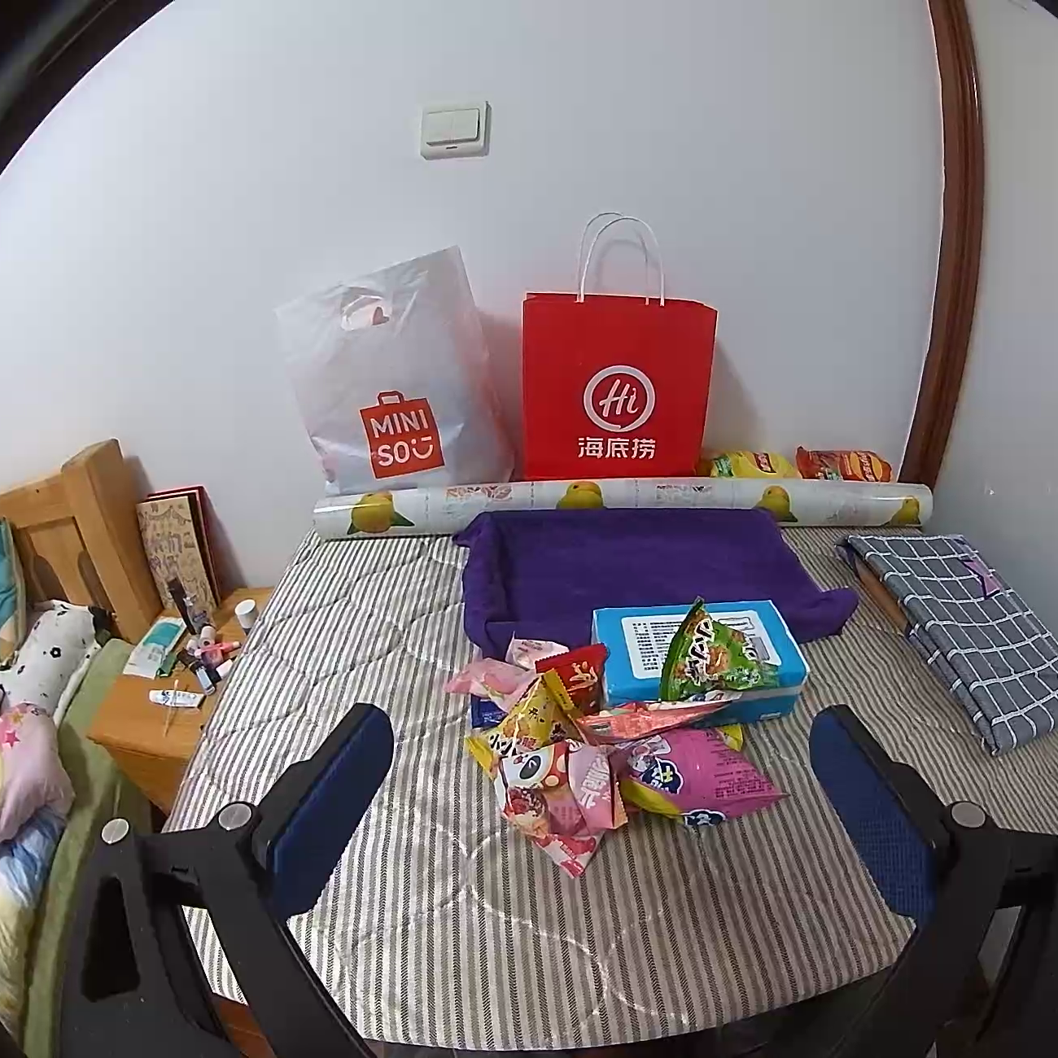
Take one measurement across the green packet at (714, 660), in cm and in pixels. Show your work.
True size ~ 5.1 cm
Opposite edges: (708, 613), (719, 691)
Size in pixels = sqrt((719 - 708)**2 + (691 - 613)**2) = 79 px
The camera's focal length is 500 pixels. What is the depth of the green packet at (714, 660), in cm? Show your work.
Depth = focal length * true size / size in pixels = 500 * 5.1 / 79 = 32.3 cm
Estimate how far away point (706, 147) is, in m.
0.495
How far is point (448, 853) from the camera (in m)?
0.273
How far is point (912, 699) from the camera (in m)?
0.400
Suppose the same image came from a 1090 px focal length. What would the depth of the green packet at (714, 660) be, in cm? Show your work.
Depth = focal length * true size / size in pixels = 1090 * 5.1 / 79 = 70.4 cm
